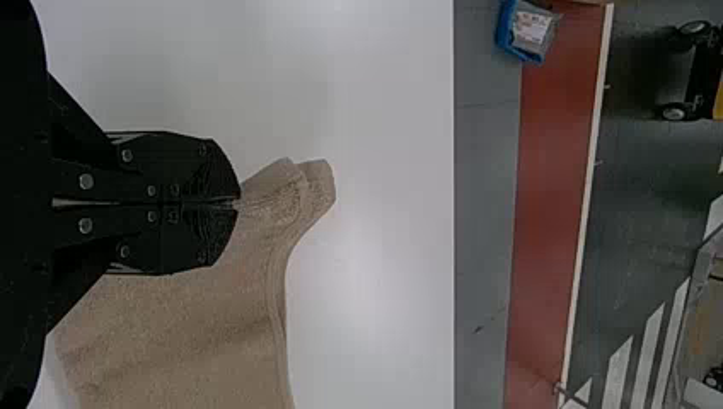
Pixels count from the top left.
the spot at 198,304 depth (from camera) ... 0.31 meters.
less depth (the spot at 345,258 vs the spot at 278,287) ... The spot at 278,287.
the spot at 476,172 or the spot at 614,324 farther away ... The spot at 614,324.
the spot at 595,55 observed depth ... 2.35 meters.
the spot at 497,236 z distance from camera ... 2.10 meters.
direct distance the spot at 614,324–the spot at 476,172 ... 2.91 meters.
